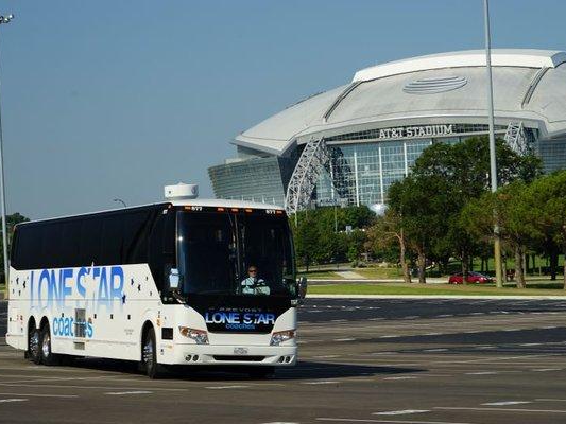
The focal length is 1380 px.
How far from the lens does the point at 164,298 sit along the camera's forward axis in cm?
2434

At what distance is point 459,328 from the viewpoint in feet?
149

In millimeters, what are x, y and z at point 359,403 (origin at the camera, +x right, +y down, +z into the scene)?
(1054, 2643, 19074)

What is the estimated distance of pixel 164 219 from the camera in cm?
2488

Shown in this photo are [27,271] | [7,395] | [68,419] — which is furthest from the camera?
[27,271]

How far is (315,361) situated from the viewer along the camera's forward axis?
3026 cm

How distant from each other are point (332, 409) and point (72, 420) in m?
3.43

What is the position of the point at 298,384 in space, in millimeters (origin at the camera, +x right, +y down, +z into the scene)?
(268, 2906, 23296)

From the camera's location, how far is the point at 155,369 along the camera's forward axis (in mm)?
24807

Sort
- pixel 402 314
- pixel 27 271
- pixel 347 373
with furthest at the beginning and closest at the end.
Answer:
pixel 402 314
pixel 27 271
pixel 347 373

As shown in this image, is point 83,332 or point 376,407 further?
point 83,332

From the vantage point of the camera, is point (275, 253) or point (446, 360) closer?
point (275, 253)

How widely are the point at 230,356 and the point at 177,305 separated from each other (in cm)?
128

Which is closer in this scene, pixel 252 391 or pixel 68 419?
pixel 68 419

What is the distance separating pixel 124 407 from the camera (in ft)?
61.5

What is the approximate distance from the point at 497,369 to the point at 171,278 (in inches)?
268

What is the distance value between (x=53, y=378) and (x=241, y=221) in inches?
178

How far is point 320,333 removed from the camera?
43.9 meters

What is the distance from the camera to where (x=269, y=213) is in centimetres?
2520

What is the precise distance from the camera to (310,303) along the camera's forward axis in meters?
73.6

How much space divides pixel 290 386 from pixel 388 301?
51339mm

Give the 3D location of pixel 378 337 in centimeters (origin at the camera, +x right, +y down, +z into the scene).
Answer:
(279, 368, 4043)

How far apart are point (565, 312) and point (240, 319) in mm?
34347
